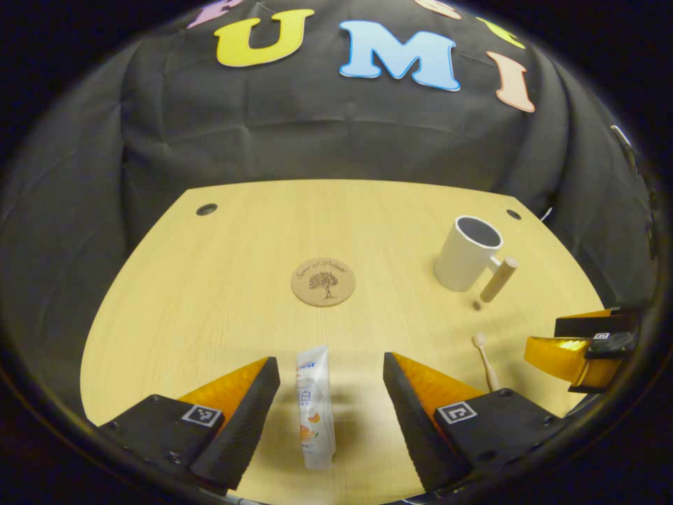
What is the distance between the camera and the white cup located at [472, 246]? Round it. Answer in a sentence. The distance between the lens and the white cup located at [472, 246] is 11 inches.
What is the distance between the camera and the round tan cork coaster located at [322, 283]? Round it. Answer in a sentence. The distance between the lens and the round tan cork coaster located at [322, 283] is 14 inches.
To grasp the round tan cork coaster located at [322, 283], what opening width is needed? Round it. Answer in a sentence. The estimated width of the round tan cork coaster located at [322, 283] is 4 inches.
